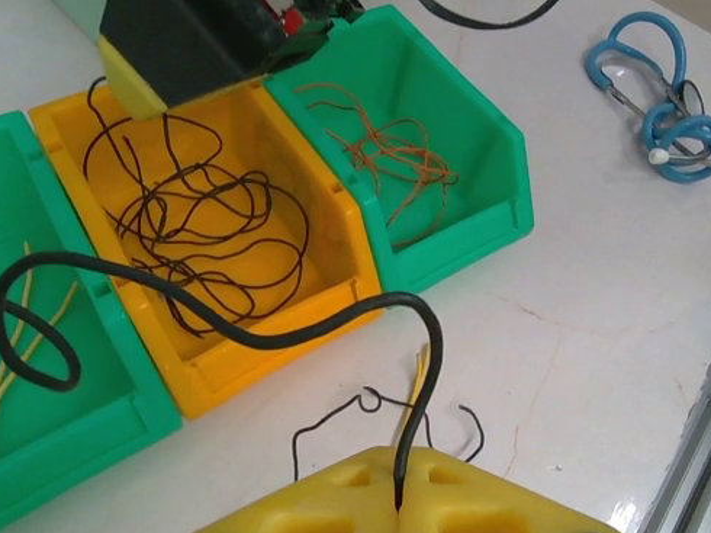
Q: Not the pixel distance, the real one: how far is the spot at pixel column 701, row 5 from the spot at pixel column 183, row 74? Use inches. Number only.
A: 25.4
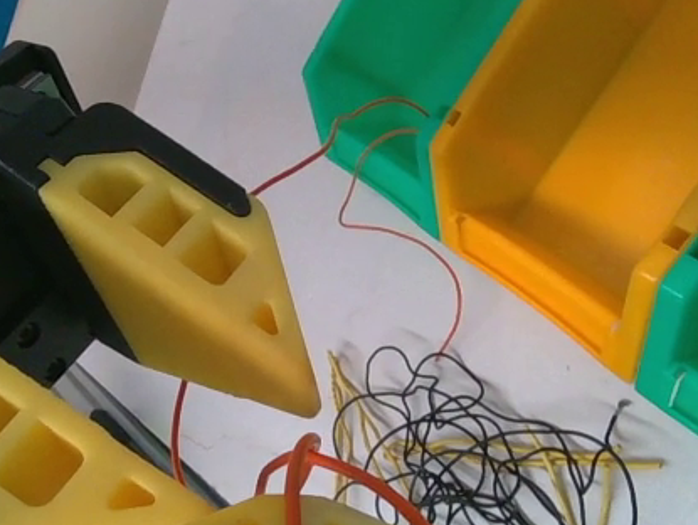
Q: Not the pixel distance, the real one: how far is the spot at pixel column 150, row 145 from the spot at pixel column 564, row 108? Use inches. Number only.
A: 10.3
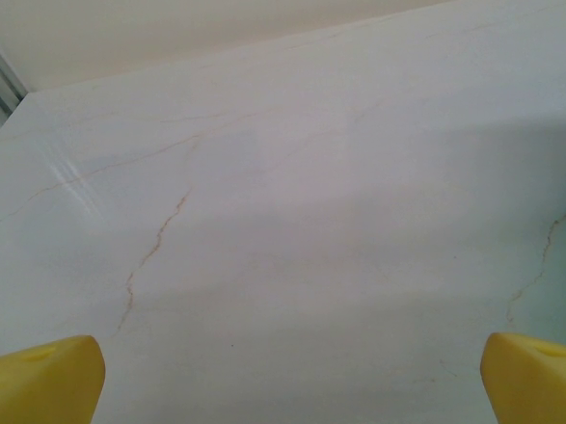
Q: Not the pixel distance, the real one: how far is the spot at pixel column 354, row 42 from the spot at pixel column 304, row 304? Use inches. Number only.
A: 10.9
